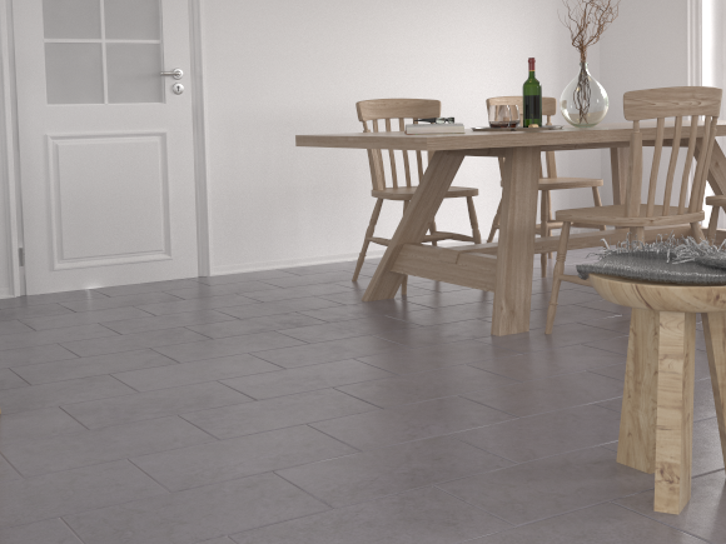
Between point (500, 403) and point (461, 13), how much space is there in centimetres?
378

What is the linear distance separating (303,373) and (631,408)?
132cm

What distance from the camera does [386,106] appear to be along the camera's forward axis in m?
5.48

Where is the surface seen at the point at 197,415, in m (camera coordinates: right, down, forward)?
(-0.47, 0.40, 3.18)

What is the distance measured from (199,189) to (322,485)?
3.42 meters

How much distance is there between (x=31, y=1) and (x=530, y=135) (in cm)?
258

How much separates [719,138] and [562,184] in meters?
1.56

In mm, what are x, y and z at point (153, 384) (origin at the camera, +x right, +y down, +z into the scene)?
(-662, 353, 3555)

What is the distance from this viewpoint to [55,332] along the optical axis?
4.46 m

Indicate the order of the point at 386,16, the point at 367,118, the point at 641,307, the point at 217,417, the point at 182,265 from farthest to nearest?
the point at 386,16 > the point at 182,265 > the point at 367,118 > the point at 217,417 > the point at 641,307

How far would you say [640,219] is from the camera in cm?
377

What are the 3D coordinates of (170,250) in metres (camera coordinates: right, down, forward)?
(-0.98, -0.11, 5.71)

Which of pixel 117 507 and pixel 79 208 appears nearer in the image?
pixel 117 507

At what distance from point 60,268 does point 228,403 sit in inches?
95.3

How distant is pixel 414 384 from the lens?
3458 millimetres

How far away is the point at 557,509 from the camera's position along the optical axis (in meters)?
2.37

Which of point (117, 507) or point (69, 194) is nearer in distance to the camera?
point (117, 507)

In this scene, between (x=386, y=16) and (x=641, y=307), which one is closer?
(x=641, y=307)

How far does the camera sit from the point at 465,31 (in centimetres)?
650

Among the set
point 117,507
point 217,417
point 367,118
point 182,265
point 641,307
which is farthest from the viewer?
point 182,265

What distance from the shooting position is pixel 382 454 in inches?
109

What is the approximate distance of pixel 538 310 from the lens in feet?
15.1

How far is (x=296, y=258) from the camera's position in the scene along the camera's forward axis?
6.09 m
